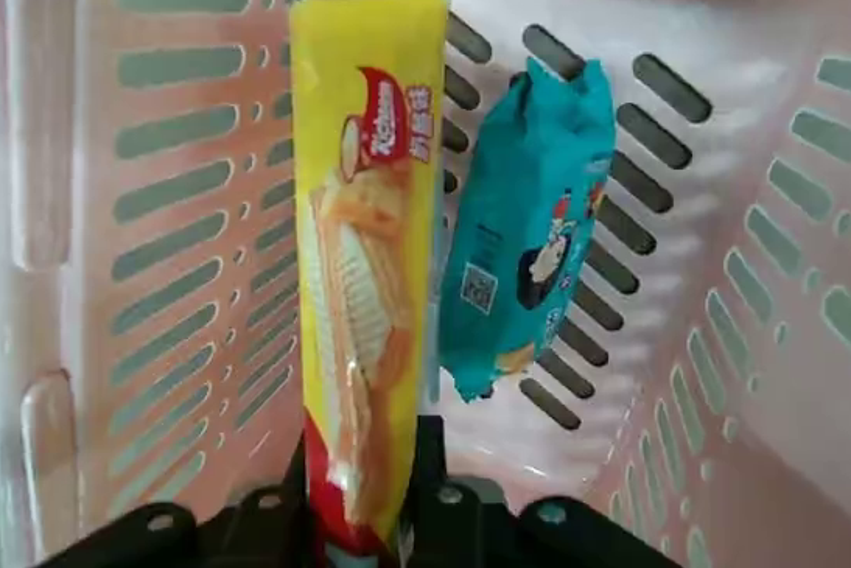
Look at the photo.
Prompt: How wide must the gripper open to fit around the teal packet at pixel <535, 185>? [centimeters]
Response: That'd be about 4.8 centimeters.

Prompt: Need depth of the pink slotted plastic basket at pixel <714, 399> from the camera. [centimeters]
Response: 19.3 centimeters from the camera.

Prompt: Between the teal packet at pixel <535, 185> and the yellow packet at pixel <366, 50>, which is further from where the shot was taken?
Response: The teal packet, by depth.

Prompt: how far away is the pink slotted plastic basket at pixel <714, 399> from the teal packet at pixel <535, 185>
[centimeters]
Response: Best guess: 9.0 centimeters.

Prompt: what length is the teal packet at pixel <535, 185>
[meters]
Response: Around 0.114 meters long.

